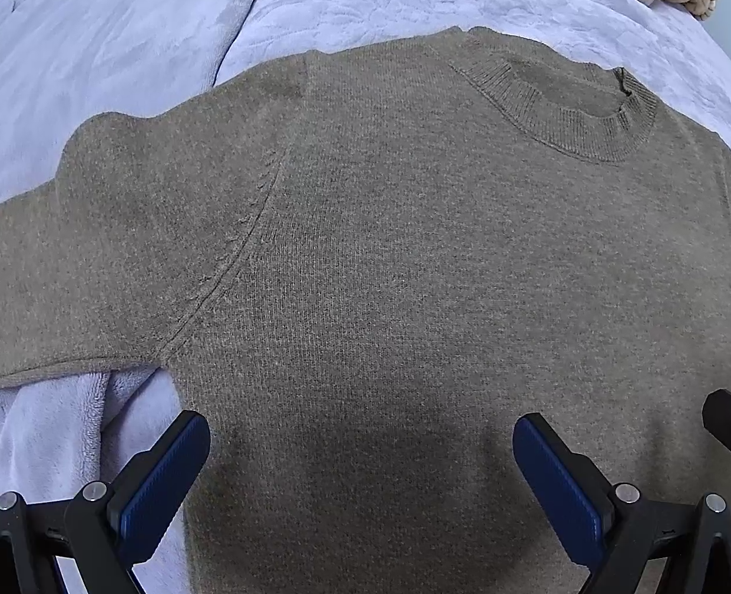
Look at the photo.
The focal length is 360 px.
The distance from the camera to the spot at pixel (430, 13) is 19.5 centimetres.
Of the spot at pixel (556, 205) and the spot at pixel (334, 412), the shallower in depth is the spot at pixel (334, 412).
The extra depth of the spot at pixel (623, 162) over the spot at pixel (136, 441) is 2.3 centimetres.
The spot at pixel (579, 284) is at a depth of 15.1 centimetres.
The spot at pixel (109, 127) sits 16.7 centimetres from the camera.
